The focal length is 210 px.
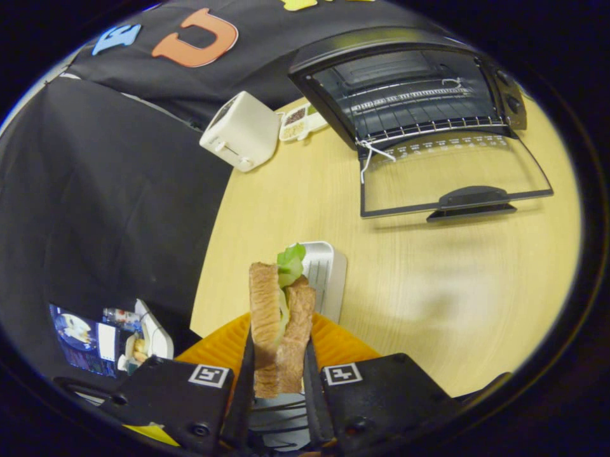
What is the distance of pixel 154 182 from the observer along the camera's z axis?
0.654m

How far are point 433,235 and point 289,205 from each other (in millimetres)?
252

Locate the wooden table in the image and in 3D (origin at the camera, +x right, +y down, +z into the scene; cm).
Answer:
[439,285], at (15.0, 6.9, 18.5)

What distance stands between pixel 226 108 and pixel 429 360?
647 millimetres

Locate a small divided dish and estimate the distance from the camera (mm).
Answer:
[299,122], 439 mm

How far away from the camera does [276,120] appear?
464 millimetres

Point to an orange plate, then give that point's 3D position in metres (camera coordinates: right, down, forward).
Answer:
[340,345], at (0.021, 0.069, 0.090)

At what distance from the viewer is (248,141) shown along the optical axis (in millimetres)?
396

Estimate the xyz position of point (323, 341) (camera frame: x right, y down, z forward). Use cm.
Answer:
(1.2, 6.9, 9.6)

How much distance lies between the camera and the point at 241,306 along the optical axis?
33.8 centimetres

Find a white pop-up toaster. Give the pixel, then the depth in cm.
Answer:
[241, 129], 36.5 cm

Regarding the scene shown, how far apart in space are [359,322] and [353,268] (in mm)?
79

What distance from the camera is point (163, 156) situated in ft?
2.094

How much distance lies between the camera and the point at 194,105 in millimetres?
594

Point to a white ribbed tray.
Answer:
(326, 273)

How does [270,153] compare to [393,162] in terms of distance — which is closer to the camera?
[393,162]

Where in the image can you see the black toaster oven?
(407, 89)

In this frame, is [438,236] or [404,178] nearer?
[438,236]

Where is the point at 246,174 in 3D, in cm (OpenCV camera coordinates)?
(-15.6, -17.0, 53.4)

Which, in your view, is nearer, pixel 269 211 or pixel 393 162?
pixel 393 162

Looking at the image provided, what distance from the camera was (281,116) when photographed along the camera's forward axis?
0.503 m

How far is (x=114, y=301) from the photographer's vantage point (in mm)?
604

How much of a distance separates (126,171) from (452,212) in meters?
0.940
